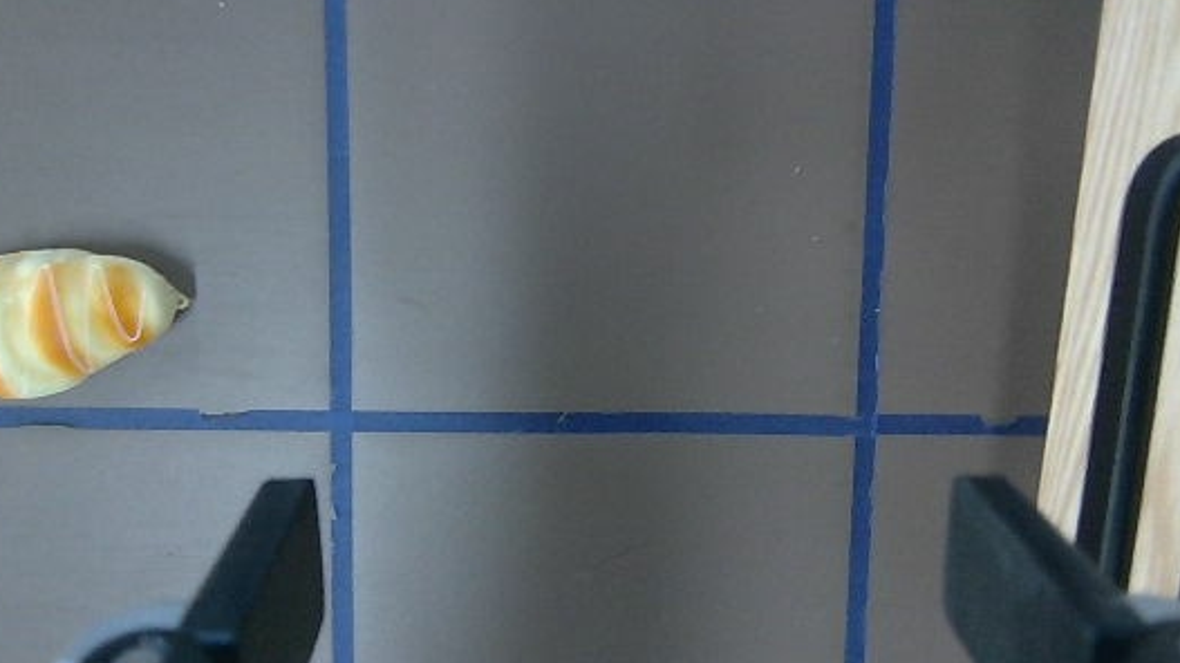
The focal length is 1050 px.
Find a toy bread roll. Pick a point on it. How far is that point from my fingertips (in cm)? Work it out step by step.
Where the fingertips would meet: at (633, 501), depth ≈ 15.9 cm
Toy bread roll: at (21, 325), depth ≈ 42.2 cm
Ahead = object depth - fingertip depth = 42.2 - 15.9 = 26.3 cm
Right of the fingertips ≈ -22.8 cm
Down from the fingertips ≈ -0.7 cm
Distance = sqrt(ahead^2 + right^2 + down^2) = sqrt(26.3^2 + (-22.8)^2 + (-0.7)^2) = 34.8 cm
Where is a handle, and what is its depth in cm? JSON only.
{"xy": [1145, 363], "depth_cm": 23.6}
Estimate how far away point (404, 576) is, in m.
0.479
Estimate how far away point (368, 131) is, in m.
0.455
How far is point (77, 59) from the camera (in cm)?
44.8
